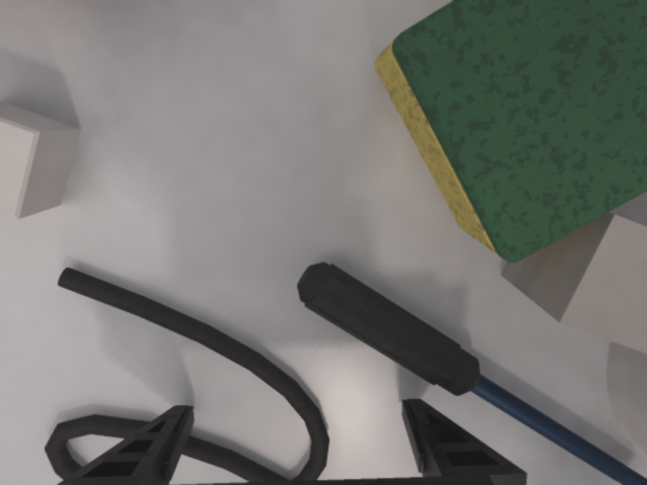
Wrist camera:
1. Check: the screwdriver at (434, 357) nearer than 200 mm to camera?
yes
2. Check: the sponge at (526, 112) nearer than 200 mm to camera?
yes
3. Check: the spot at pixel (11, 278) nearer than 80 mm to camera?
no
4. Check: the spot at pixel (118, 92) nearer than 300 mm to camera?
yes
